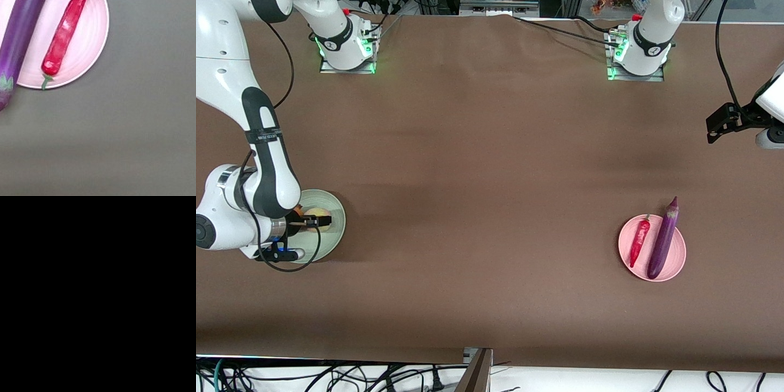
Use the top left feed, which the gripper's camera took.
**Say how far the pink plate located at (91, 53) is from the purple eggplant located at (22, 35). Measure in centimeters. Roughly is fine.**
Between the pink plate located at (91, 53) and the purple eggplant located at (22, 35), the distance is 11 cm.

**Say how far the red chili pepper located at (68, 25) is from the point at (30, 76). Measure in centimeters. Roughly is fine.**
Between the red chili pepper located at (68, 25) and the point at (30, 76), the distance is 10 cm.

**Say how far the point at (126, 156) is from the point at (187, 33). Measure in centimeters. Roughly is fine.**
Between the point at (126, 156) and the point at (187, 33), the distance is 21 cm.

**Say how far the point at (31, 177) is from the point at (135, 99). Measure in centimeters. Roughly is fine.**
Between the point at (31, 177) and the point at (135, 99), the distance is 20 cm.

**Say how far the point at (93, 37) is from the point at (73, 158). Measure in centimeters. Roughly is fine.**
Between the point at (93, 37) and the point at (73, 158), the distance is 19 cm.

